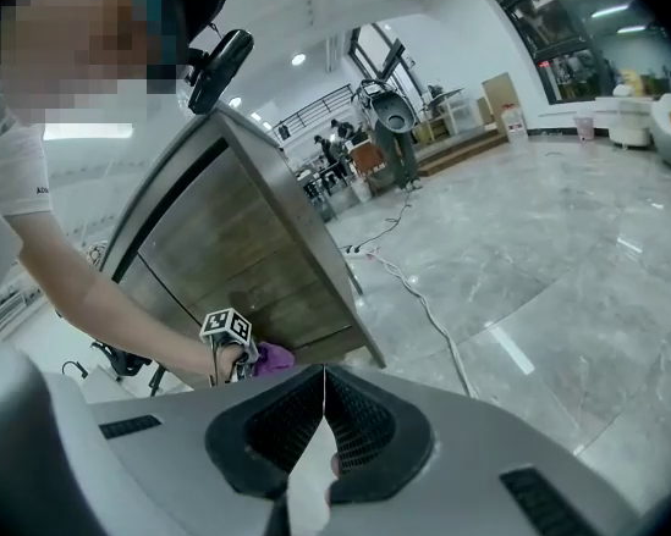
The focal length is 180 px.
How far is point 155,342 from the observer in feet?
0.701

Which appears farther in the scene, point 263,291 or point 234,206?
point 263,291

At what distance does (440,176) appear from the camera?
1.937 m

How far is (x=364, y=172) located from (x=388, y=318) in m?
2.393

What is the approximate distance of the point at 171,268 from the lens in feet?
1.138

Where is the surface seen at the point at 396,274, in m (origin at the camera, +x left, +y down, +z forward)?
(-0.297, 0.029, 0.881)

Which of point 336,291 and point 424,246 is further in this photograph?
point 424,246

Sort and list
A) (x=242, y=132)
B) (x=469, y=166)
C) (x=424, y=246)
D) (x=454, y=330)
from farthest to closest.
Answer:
1. (x=469, y=166)
2. (x=424, y=246)
3. (x=454, y=330)
4. (x=242, y=132)

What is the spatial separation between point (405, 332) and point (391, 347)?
69mm

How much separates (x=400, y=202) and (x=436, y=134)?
10.032ft

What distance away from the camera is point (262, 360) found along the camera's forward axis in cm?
40.9

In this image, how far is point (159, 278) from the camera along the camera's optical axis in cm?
35.7

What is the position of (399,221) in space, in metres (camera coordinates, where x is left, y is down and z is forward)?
(-0.505, -0.369, 1.417)

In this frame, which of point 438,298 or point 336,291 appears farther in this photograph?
point 438,298

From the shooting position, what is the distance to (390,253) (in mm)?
1077

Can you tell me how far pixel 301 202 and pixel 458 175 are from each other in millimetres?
1980

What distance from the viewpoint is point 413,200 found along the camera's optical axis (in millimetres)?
1657

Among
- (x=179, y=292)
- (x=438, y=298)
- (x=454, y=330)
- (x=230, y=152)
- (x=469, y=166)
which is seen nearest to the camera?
(x=230, y=152)

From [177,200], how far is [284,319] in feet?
1.141

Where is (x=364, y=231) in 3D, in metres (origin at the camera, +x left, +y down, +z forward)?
(-0.262, -0.327, 1.626)

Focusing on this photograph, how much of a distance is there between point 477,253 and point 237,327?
91.0 centimetres

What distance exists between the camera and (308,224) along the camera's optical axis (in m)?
0.468

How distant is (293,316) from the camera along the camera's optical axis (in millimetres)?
415
